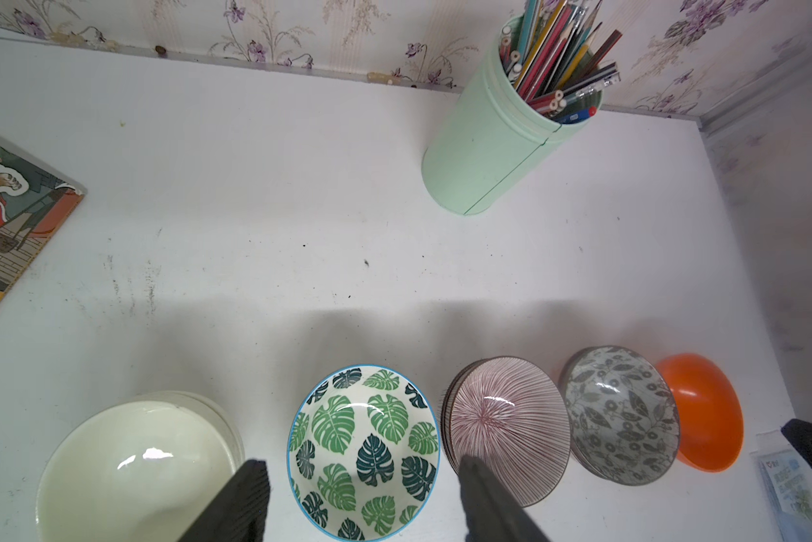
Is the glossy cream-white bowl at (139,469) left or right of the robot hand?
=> Left.
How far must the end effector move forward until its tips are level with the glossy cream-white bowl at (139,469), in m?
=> Approximately 0.096 m.
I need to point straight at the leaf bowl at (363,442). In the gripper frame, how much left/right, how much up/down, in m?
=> Left 0.002 m; down 0.164 m.
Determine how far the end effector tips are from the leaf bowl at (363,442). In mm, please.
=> Approximately 219 mm.
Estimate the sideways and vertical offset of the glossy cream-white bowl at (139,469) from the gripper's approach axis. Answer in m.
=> Left 0.165 m; down 0.131 m.
